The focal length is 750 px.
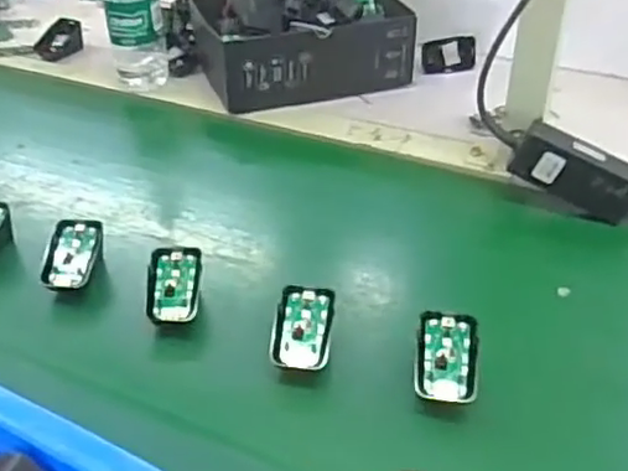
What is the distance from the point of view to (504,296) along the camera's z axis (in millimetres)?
842

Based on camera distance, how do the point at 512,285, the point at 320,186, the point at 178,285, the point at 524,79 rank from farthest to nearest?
the point at 320,186 > the point at 512,285 > the point at 524,79 > the point at 178,285

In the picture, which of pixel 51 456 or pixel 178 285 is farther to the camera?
pixel 178 285

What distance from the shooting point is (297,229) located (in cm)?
97.6

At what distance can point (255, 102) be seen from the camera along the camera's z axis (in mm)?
878

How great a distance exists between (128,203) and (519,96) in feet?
1.318

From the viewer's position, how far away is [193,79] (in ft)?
3.168

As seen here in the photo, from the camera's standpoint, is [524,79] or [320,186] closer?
[524,79]

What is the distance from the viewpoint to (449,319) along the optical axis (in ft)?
1.870

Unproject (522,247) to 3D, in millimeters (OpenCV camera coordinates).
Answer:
(222, 12, 813)

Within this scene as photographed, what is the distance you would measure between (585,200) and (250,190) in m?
0.443

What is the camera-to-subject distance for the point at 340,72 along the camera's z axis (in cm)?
89.1

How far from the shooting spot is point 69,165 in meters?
0.804

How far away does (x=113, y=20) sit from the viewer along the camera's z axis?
0.877 m

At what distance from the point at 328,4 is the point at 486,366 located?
0.479 meters

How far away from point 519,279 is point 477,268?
0.046 m

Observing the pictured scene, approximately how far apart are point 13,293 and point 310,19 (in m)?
0.496

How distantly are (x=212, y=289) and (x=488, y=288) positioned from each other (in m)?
0.349

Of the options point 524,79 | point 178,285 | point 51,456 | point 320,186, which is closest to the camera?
point 51,456

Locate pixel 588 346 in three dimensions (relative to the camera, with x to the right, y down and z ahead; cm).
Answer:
(30.3, 12.2, 84.5)

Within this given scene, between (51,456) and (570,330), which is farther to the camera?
(570,330)

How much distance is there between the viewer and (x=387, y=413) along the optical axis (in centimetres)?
63.7

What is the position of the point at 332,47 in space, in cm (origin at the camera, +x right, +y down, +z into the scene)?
(2.1, -22.0, 87.1)
